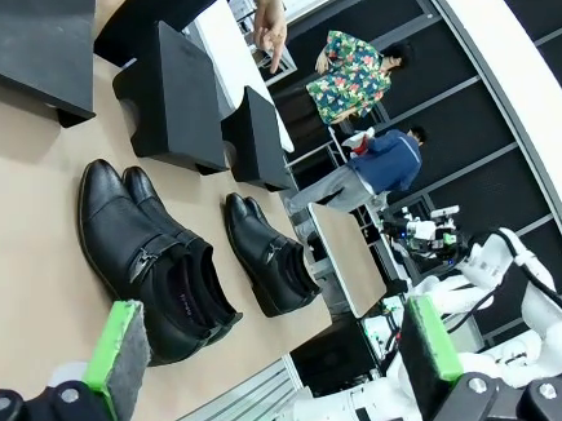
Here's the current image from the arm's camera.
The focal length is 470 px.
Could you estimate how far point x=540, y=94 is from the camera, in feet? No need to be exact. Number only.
14
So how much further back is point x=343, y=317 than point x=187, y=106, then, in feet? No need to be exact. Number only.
4
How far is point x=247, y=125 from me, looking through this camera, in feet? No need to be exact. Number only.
4
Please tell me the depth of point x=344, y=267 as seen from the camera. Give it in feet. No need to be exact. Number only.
7
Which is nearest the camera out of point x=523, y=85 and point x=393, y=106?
point x=523, y=85
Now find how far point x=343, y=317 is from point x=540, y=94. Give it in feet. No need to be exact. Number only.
12
